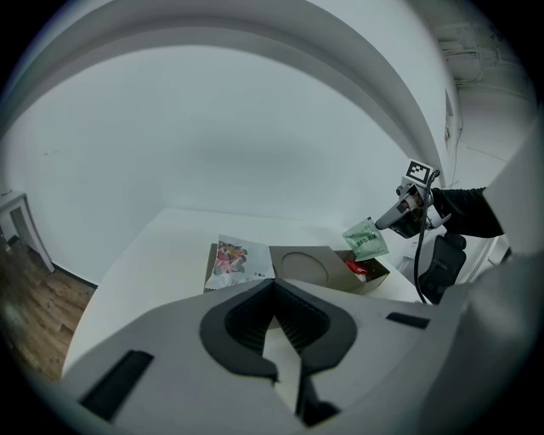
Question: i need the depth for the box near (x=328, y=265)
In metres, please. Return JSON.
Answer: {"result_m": 0.214}

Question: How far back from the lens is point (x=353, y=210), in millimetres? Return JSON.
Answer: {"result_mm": 632}

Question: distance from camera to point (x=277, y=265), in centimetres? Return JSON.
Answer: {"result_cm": 18.9}

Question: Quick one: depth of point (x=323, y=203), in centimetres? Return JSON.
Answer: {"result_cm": 55.6}

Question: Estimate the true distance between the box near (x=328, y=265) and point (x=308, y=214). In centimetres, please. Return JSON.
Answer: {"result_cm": 36.5}

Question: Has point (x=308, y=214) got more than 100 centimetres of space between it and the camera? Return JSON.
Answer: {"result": false}

